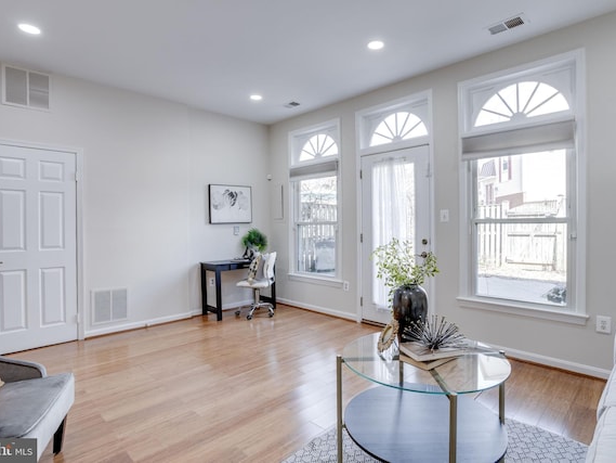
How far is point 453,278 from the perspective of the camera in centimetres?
365

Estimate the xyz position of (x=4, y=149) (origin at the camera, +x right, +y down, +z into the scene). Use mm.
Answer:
(-2883, -782, 3516)

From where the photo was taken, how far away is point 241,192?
17.8 feet

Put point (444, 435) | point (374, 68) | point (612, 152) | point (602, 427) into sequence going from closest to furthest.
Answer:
1. point (602, 427)
2. point (444, 435)
3. point (612, 152)
4. point (374, 68)

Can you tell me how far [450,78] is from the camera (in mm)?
3645

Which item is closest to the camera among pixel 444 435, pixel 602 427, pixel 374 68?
pixel 602 427

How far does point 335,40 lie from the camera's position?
124 inches

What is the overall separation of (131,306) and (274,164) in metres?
2.82

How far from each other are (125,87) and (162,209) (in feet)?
4.74

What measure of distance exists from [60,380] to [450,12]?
347 centimetres

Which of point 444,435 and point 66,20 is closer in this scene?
point 444,435

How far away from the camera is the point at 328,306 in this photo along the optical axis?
16.3 feet

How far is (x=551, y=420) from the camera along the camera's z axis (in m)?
2.25

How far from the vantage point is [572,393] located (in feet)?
8.52

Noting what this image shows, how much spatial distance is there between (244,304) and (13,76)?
12.1 ft

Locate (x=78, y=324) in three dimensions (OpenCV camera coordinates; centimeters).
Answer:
(-245, 99, 395)

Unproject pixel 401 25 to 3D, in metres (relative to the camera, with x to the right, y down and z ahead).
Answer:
(0.74, -1.63, 2.92)

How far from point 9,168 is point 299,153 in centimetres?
339

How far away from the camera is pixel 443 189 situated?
3.70 metres

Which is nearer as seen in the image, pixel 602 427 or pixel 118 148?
pixel 602 427

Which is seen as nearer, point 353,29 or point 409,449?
point 409,449

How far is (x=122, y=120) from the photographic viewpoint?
427 cm

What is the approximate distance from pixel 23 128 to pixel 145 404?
2969 mm
